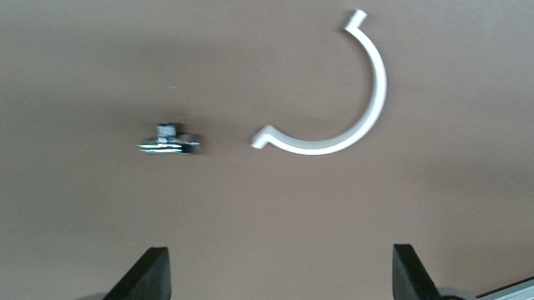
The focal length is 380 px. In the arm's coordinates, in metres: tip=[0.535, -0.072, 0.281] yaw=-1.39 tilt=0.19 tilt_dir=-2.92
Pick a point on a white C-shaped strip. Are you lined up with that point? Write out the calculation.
White C-shaped strip: at (372, 108)
Where the gripper would land: (295, 95)
Error right in the image ≈ 0.089 m
Error up in the image ≈ -0.014 m
Image right, in the arm's axes = (cos(yaw), sin(yaw)) = (cos(-1.39), sin(-1.39)) = (0.180, -0.984)
Image up, in the arm's axes = (-sin(yaw), cos(yaw)) = (0.984, 0.180)
Move = error right × image right + error up × image up = 0.089 × (0.180, -0.984) + (-0.014) × (0.984, 0.180) = (0.002, -0.090) m
Target = tip + move = (0.535, -0.072) + (0.002, -0.090) = (0.537, -0.162) m
Length of the move = √(0.002² + (-0.090)²) = 0.090 m
Lined up (within 0.02 m)? 0.090 ≥ 0.02, so no
